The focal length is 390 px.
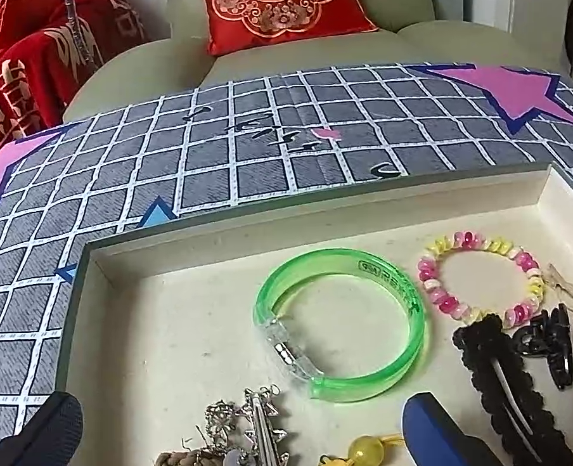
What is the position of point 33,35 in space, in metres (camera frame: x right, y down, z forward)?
(-0.544, -0.472, 0.668)

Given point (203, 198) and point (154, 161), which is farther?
point (154, 161)

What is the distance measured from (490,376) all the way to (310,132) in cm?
22.9

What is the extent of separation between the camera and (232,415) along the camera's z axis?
14.7 cm

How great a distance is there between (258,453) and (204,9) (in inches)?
42.16

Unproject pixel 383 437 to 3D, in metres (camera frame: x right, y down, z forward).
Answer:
(0.040, 0.077, 0.134)

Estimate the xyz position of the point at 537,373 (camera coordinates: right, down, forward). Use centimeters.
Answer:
(12.1, 6.0, 14.8)

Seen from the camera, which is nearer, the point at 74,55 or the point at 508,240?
the point at 508,240

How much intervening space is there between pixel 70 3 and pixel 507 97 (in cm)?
85.6

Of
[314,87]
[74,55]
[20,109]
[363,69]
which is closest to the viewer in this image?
[314,87]

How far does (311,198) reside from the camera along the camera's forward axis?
20.2 centimetres

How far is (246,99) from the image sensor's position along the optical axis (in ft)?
1.224

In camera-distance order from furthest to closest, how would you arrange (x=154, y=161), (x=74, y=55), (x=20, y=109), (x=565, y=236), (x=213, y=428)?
1. (x=74, y=55)
2. (x=20, y=109)
3. (x=154, y=161)
4. (x=565, y=236)
5. (x=213, y=428)

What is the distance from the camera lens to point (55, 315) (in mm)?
200

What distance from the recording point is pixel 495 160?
274 millimetres

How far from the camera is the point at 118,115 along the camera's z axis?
0.398 meters

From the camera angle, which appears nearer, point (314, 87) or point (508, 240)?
point (508, 240)

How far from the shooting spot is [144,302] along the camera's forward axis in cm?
19.7

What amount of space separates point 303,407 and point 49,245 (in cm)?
21.2

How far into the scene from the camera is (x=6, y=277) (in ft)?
0.743

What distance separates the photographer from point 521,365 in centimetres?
14.7

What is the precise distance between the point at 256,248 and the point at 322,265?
3.9cm

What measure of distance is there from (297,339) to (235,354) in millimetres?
29
